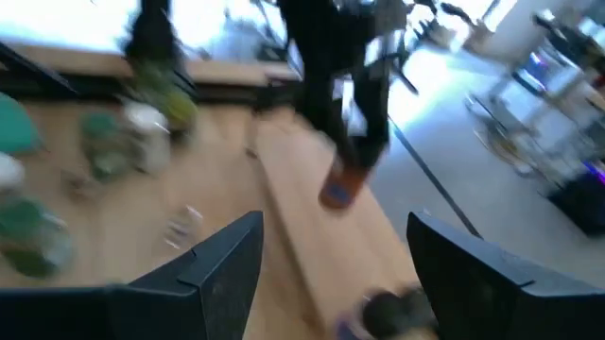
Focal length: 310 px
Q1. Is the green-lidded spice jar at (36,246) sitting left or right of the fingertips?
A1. Hmm, left.

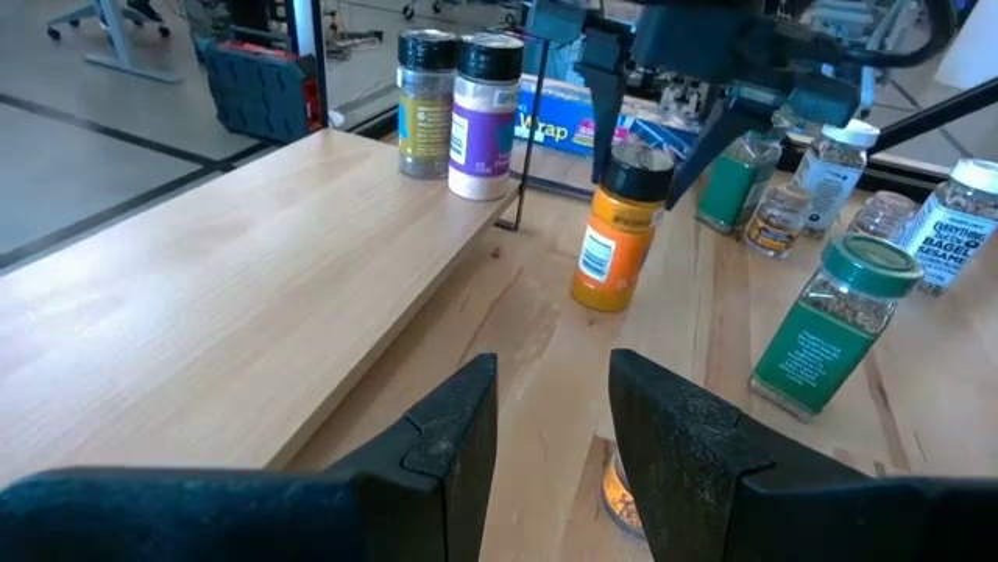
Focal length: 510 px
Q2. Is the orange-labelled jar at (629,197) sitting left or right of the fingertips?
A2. Hmm, right.

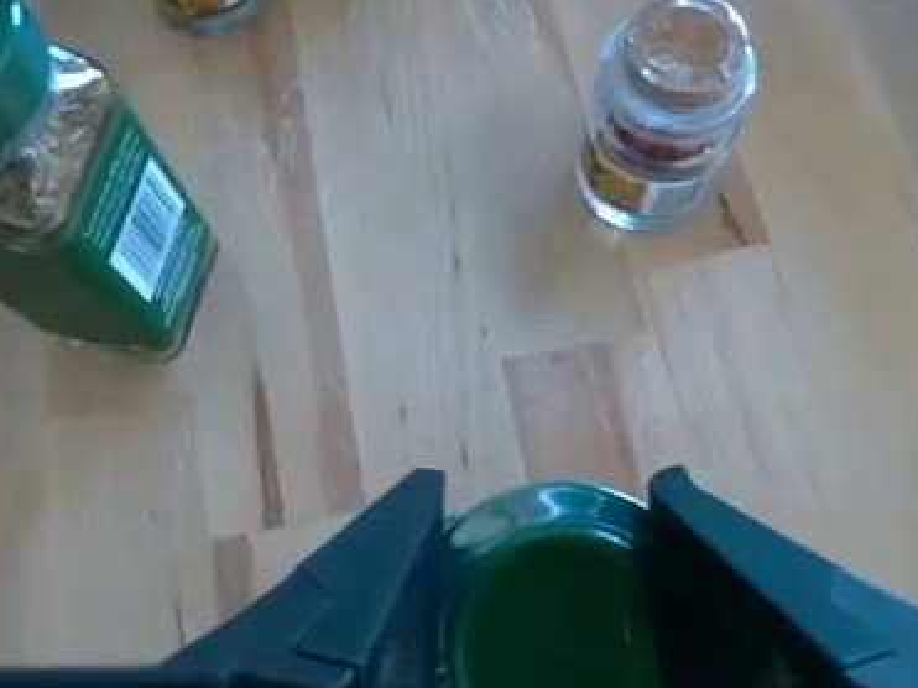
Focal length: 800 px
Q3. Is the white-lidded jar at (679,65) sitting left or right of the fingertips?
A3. Hmm, right.

